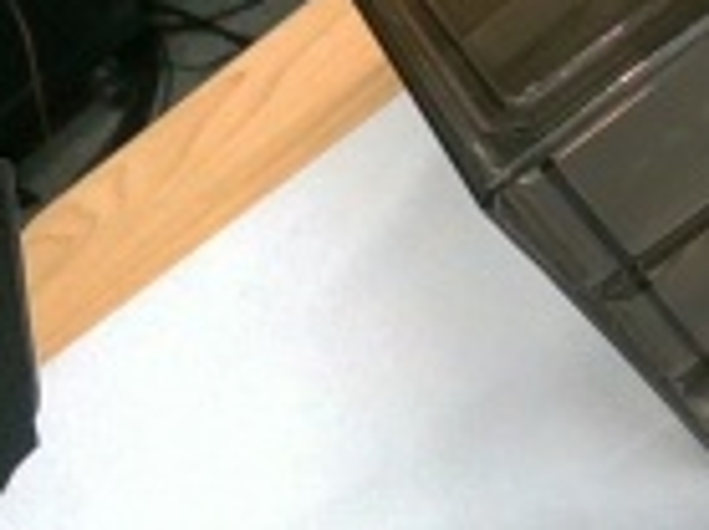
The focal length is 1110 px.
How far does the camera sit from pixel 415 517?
25.1 cm

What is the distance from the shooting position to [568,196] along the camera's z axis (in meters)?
0.15

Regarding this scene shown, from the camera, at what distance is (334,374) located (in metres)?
0.28

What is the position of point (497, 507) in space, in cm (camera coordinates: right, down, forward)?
(3.1, 5.1, 24.0)

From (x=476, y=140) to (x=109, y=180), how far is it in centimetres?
29.3

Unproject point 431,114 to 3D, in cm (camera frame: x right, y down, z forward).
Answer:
(1.1, -2.1, 15.3)

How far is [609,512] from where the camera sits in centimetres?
22.5

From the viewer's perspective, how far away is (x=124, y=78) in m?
1.52

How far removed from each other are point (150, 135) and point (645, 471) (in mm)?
253

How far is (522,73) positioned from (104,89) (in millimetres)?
1414

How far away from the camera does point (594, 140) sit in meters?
0.14

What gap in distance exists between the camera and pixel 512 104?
0.480 ft

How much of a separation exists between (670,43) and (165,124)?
0.986ft

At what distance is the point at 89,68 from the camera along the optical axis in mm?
1455

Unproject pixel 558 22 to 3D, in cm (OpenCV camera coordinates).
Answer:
(2.9, -3.4, 15.1)

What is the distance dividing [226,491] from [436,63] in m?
0.16

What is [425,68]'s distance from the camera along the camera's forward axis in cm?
15.7
